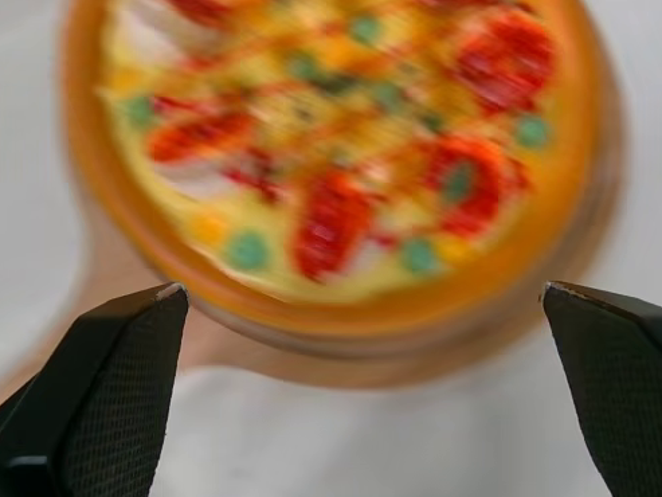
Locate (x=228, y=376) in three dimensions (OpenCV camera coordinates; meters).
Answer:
(-0.033, 0.041, 0.167)

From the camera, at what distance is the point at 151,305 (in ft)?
0.278

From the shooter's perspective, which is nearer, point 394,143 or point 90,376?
point 90,376

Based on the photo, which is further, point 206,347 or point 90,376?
point 206,347

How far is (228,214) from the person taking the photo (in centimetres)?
15.6

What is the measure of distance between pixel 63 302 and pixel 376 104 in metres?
0.119

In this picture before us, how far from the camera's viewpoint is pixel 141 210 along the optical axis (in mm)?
153

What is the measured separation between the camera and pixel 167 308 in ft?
0.305

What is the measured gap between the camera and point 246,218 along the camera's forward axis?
156 mm

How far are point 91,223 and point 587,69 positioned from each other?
0.178 metres

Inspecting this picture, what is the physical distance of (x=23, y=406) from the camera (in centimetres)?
6.1

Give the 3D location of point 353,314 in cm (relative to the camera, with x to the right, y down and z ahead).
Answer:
(0.7, 2.0, 15.8)

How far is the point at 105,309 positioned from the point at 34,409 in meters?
0.022

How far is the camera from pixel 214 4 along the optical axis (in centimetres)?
17.0

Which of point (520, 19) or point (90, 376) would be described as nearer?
point (90, 376)

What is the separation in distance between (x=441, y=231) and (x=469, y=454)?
0.072 metres

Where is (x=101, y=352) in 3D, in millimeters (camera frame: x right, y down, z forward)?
(-30, 14, 68)

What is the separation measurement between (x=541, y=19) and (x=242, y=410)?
0.554 feet

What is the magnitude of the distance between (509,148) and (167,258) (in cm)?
11.4

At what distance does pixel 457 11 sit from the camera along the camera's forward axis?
18.3 cm

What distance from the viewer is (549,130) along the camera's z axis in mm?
177
